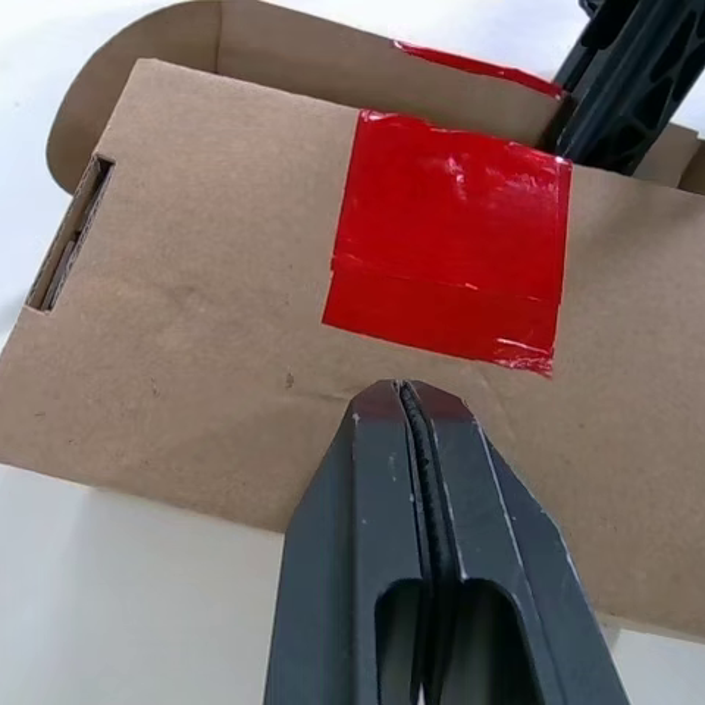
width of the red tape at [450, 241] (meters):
0.04
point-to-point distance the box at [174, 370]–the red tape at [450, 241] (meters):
0.06
